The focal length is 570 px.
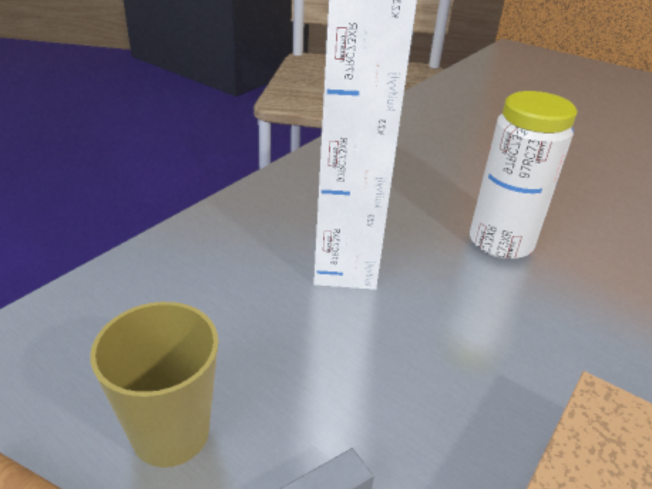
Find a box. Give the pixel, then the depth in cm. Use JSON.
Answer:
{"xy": [365, 73], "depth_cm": 39.6}

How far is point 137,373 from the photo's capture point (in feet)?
1.240

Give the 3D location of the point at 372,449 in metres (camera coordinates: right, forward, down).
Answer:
(0.030, 0.390, 0.138)

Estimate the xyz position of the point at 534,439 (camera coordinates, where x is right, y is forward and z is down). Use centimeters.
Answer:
(14.2, 40.5, 13.4)

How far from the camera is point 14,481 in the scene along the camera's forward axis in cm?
32.7

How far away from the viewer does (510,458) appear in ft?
1.287

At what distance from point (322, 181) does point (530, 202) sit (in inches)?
7.73

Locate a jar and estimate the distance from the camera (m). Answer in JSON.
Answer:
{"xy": [521, 172], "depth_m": 0.502}

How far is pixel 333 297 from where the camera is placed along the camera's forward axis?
1.661ft

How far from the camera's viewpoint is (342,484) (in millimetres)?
337

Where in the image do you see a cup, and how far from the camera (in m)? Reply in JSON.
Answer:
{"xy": [158, 363], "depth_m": 0.385}

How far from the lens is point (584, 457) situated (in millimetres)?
335

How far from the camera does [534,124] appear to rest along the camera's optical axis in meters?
0.477

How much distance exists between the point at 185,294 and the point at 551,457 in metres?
0.309

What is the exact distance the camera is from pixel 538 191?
20.15 inches
